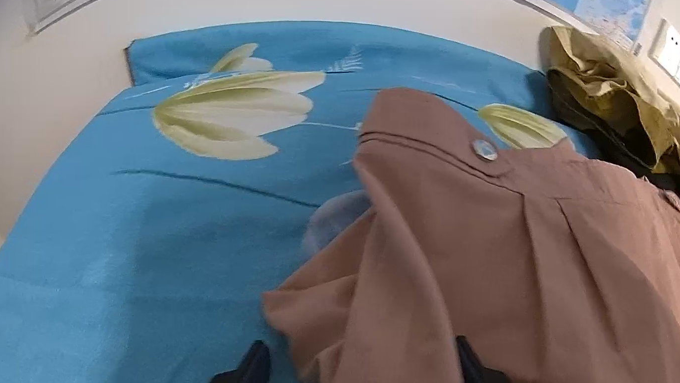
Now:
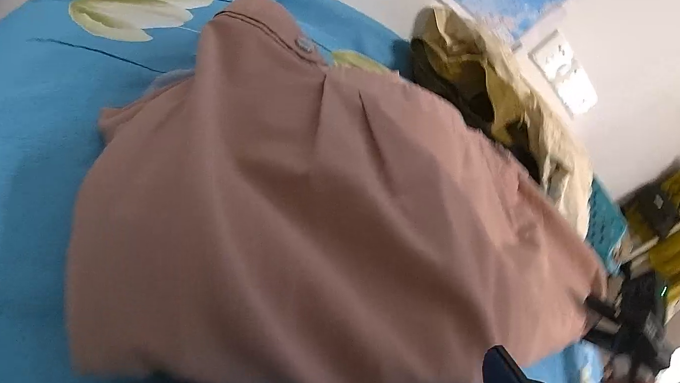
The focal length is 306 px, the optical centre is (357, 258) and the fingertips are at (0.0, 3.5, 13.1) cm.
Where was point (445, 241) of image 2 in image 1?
out of view
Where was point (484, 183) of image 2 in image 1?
[669, 260]
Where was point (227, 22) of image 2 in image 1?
[387, 154]
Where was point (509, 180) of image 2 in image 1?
out of view
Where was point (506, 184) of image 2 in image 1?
out of view
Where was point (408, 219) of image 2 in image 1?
[632, 381]
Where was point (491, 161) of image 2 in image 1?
[667, 220]
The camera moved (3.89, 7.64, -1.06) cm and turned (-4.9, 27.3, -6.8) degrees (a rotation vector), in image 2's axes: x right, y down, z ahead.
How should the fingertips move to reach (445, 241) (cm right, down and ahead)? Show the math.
Match in image 1: out of view, so can't triangulate
Estimated depth: about 14.5 cm
Right of the camera = (x - centre x) * depth / focal length = (445 - 357) * 14.5 / 306 = 4.2 cm
Down from the camera = (y - centre y) * depth / focal length = (241 - 258) * 14.5 / 306 = -0.8 cm
Offset = (right, down, depth) - fingertips = (4.2, -0.8, 14.5) - (0.0, 3.5, 13.1) = (4.2, -4.3, 1.4) cm
Would the fingertips close on that exact spot? no
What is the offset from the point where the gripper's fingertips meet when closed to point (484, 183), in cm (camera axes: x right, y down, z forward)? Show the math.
Match in image 1: (669, 260)
Lens distortion: too large to triangulate
Estimated depth: about 25.0 cm
Right of the camera: about 11.4 cm
Down from the camera: about -6.6 cm
Offset = (right, down, depth) - fingertips = (11.4, -6.6, 25.0) - (0.0, 3.5, 13.1) = (11.4, -10.1, 11.9) cm
Would the fingertips close on that exact spot? no
